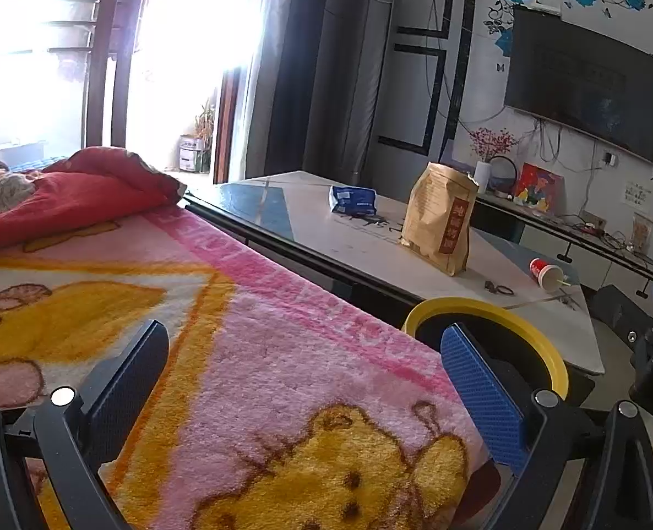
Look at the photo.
Prompt: Which is closest to the camera between the spot at (34, 91) and the spot at (395, 62)?
Response: the spot at (34, 91)

Prompt: How far is the spot at (542, 187) from me, looking through this camera? Roughly is fine.
Response: 1.9 m

Prompt: How much larger is the depth of the spot at (219, 171) than that of the spot at (222, 187)? Roughly is fine.
Response: 0.8 m

Prompt: Camera distance of the spot at (226, 112)? Roughly is fine.
Response: 1.8 m

Prompt: Between the spot at (34, 91) and the spot at (222, 187), what's the distance? Roughly is fine.
Response: 1.0 m

Prompt: distance from camera to the spot at (316, 468)? Roughly is fine.
Response: 0.2 m

